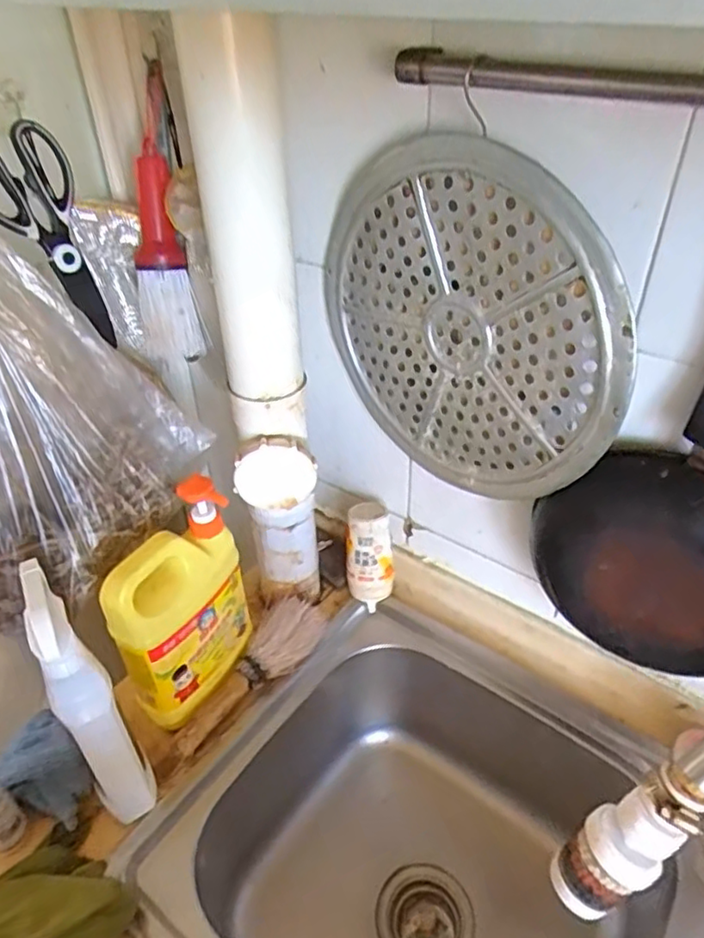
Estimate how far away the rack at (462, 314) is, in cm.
58.8
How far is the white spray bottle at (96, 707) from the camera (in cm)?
57.0
